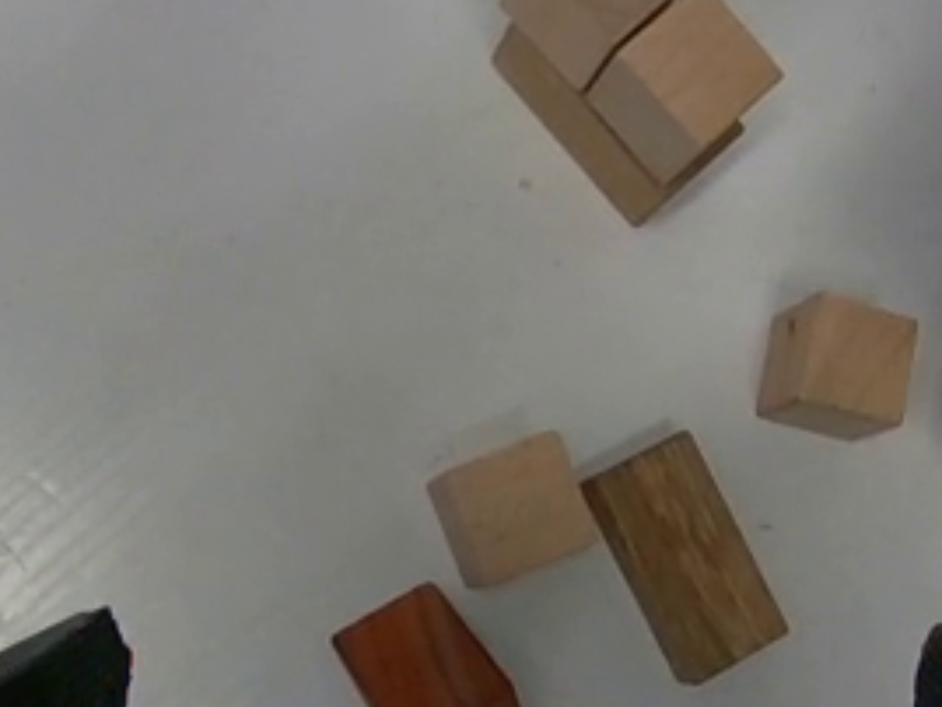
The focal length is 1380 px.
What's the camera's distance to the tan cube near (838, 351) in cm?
35.3 cm.
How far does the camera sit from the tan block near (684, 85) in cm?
31.6 cm.
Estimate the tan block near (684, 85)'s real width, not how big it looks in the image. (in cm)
3.8 cm.
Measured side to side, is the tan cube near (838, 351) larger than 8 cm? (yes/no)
No.
